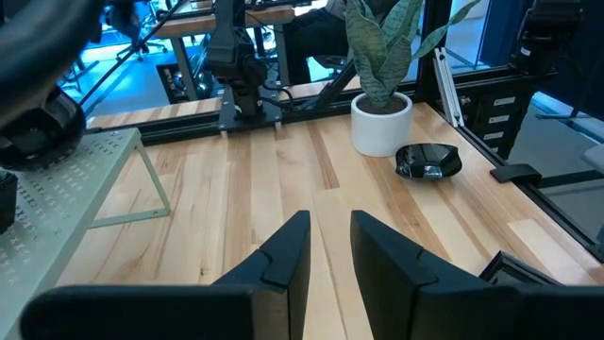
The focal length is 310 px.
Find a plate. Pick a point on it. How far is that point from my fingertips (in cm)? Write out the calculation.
Where the fingertips would meet: pixel (332, 226), depth ≈ 11.0 cm
Plate: pixel (427, 160), depth ≈ 42.8 cm
Forward = object depth − fingertip depth = 42.8 − 11.0 = 31.8 cm
Right of the fingertips ≈ 16.3 cm
Down from the fingertips ≈ -3.7 cm
Total distance = √(forward² + right² + down²) = √(31.8² + 16.3² + (-3.7)²) = 35.9 cm
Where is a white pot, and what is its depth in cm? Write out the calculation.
Location: (382, 124)
Edges: (351, 125), (411, 125)
Size in the image = 411 − 351 = 60 px
Physical size ≈ 9.2 cm
Depth = focal length × physical size / size in the image = 310 × 9.2 / 60 = 47.5 cm
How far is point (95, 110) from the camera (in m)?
2.917
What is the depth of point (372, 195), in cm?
42.9
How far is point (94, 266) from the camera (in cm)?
37.6
